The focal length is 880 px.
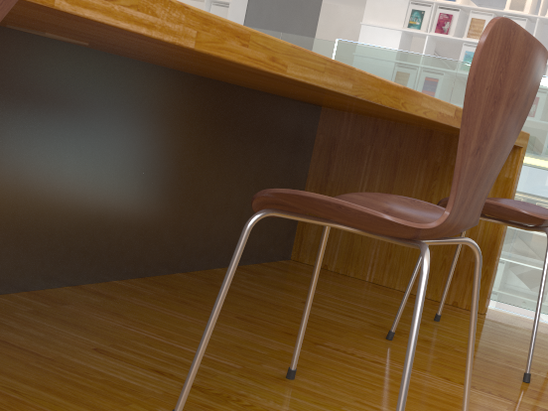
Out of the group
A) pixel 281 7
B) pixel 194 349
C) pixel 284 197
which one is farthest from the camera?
pixel 281 7

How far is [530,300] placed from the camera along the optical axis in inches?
114

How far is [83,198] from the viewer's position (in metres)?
2.11

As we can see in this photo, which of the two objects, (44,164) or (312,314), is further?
(312,314)

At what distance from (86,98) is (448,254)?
1.37 m

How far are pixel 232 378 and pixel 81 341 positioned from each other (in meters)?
0.30

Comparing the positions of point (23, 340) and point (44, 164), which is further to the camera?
point (44, 164)

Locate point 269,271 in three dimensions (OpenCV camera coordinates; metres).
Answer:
(-0.01, 0.21, 2.85)

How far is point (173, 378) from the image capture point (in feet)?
5.22

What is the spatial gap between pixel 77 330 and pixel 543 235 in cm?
170

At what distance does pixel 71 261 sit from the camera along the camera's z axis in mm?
2119

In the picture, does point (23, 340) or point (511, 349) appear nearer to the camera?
point (23, 340)

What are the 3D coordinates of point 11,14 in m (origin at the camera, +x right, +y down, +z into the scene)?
(-0.34, -0.25, 1.18)

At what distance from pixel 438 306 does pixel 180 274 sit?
2.85 feet

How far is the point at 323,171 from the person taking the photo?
3108 mm

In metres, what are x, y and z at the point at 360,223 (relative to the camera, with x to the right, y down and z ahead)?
(0.13, 0.03, 1.27)

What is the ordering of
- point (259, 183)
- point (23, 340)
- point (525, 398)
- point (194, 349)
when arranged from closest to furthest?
1. point (23, 340)
2. point (194, 349)
3. point (525, 398)
4. point (259, 183)

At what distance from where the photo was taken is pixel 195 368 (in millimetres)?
1362

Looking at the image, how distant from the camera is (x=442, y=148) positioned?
9.53 feet

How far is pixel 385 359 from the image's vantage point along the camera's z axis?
202cm

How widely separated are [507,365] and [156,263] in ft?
3.21

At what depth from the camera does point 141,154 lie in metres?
2.26

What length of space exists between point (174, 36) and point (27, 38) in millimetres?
897
